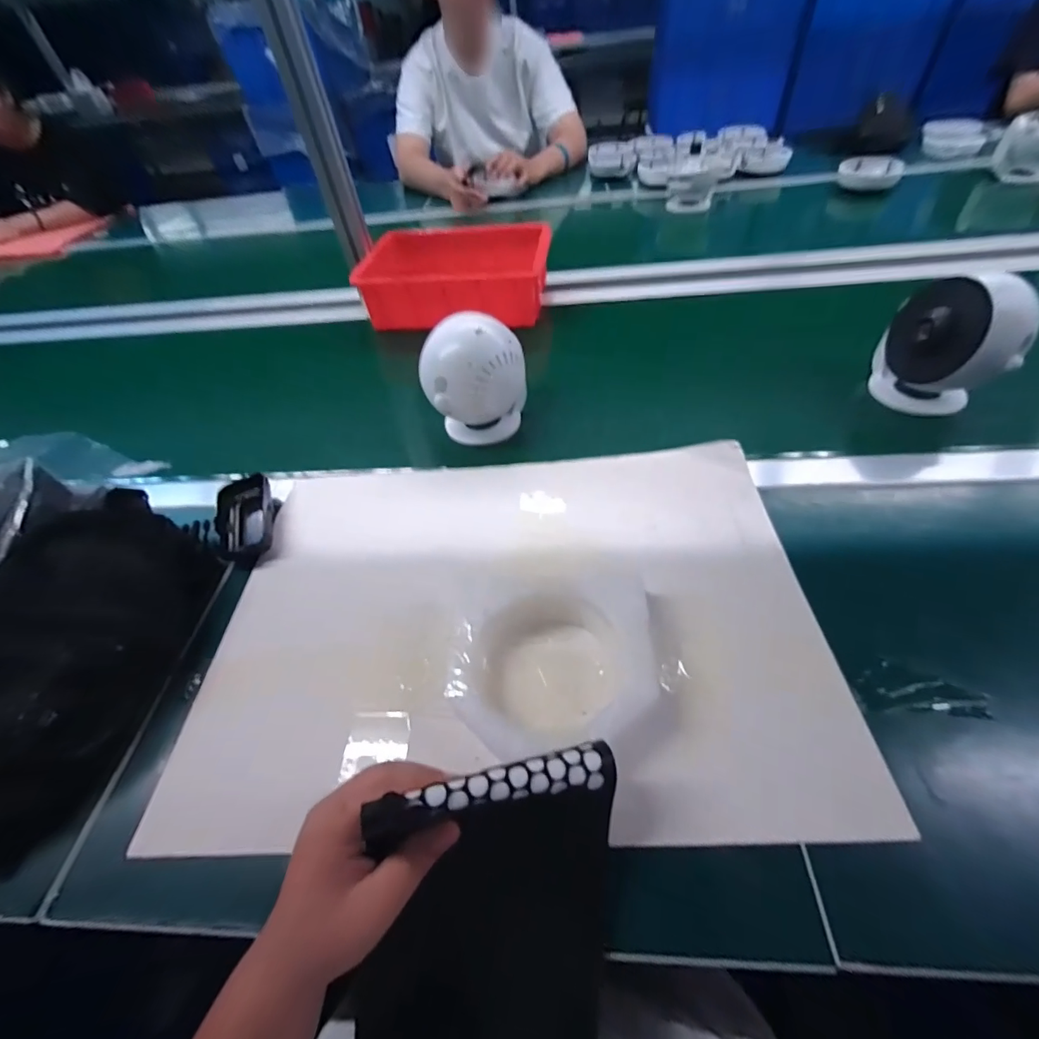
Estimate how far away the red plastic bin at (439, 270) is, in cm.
73.0
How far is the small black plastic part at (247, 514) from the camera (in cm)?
47.7
